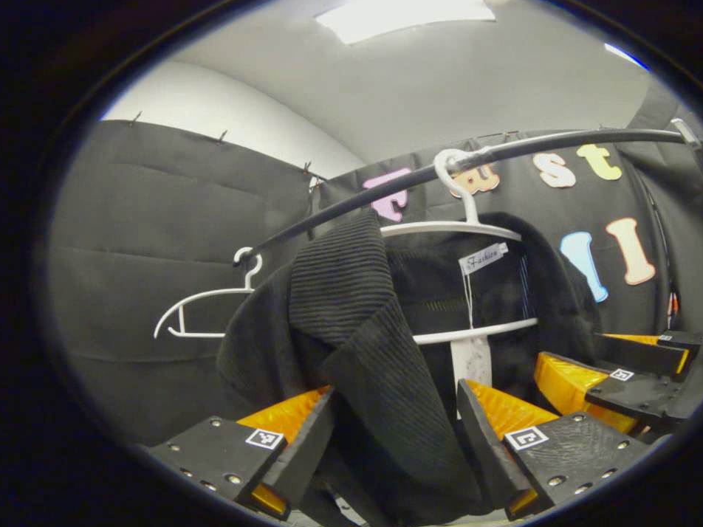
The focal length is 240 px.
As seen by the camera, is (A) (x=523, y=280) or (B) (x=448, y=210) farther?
(B) (x=448, y=210)

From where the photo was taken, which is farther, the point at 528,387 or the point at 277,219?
the point at 277,219

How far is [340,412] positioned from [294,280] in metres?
0.102

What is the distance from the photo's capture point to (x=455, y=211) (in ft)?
3.106

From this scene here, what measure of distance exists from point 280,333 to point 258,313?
2.3 centimetres

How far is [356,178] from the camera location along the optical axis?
1320 millimetres

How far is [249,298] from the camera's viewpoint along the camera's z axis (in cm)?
15.9

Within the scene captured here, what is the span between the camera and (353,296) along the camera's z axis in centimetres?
13.2

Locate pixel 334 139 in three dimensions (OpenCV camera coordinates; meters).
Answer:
(-0.290, -1.742, 2.572)

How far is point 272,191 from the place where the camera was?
1.209 m

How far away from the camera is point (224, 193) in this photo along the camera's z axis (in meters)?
0.953

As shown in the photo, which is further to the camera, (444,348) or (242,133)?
(242,133)

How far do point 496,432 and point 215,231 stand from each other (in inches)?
41.98

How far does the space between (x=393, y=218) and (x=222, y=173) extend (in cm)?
89.7

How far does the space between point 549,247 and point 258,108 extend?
2416 mm

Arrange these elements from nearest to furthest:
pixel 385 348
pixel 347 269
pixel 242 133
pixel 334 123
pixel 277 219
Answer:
1. pixel 385 348
2. pixel 347 269
3. pixel 277 219
4. pixel 242 133
5. pixel 334 123

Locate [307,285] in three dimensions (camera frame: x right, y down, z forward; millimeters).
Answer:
(-28, 15, 148)

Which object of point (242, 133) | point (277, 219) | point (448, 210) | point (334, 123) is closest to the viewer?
point (448, 210)

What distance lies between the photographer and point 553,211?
67.8cm

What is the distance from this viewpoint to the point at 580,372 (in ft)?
0.226

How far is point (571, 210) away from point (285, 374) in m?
1.079

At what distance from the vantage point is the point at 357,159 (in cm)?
285.7

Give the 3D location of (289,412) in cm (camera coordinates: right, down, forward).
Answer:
(-3.9, 9.1, 10.3)
